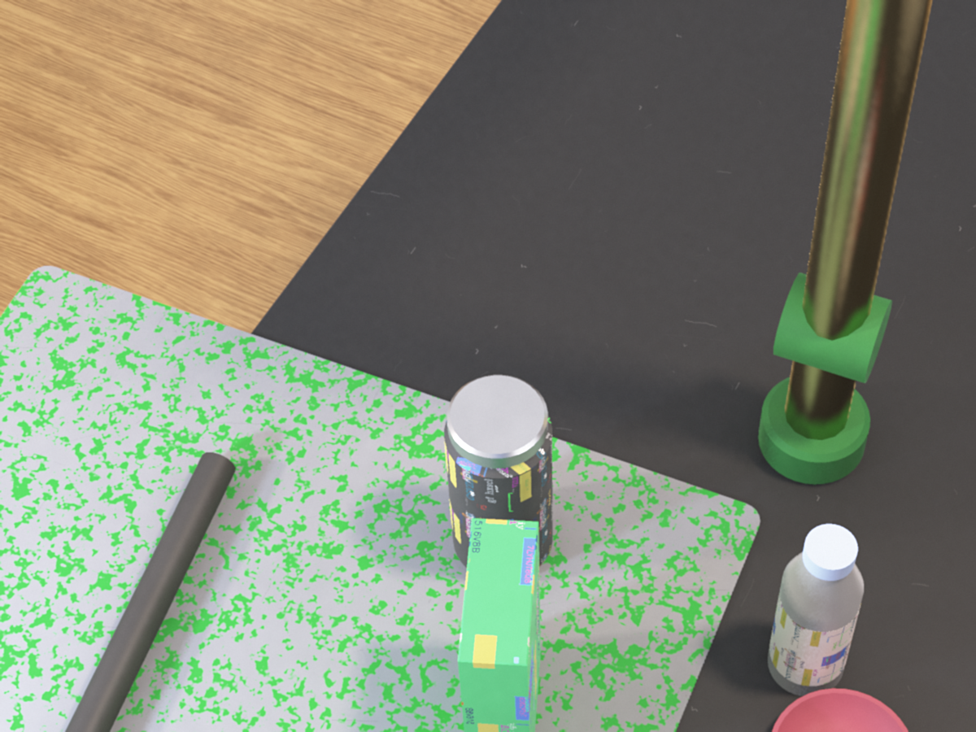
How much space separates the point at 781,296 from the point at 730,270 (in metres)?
0.04

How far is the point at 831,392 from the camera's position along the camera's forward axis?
128.0 centimetres

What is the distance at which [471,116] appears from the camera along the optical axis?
154.6 cm

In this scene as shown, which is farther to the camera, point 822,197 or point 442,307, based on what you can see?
point 442,307

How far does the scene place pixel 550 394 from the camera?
139.5 centimetres

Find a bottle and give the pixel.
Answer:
[816,612]

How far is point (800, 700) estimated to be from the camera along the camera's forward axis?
4.055 ft

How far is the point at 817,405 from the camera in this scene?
4.244 ft

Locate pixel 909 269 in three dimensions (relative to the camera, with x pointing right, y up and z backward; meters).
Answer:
(0.304, 0.070, -1.449)

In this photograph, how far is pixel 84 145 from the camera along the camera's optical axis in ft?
8.58

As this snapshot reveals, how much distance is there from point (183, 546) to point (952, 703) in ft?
1.64

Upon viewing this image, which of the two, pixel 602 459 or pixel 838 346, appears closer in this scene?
pixel 838 346

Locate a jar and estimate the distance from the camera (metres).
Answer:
(498, 458), 1.185 metres

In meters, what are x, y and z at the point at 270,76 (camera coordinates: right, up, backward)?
(-0.290, 0.386, -2.678)

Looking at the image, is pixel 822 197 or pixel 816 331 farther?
pixel 816 331

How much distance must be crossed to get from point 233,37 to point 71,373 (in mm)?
1385

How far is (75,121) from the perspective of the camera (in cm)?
264.1

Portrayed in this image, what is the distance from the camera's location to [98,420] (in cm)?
139.1

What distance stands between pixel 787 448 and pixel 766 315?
138 mm
